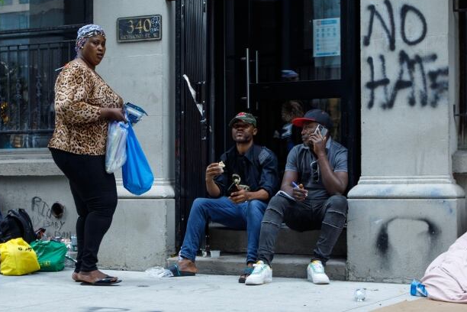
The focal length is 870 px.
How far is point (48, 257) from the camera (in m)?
8.258
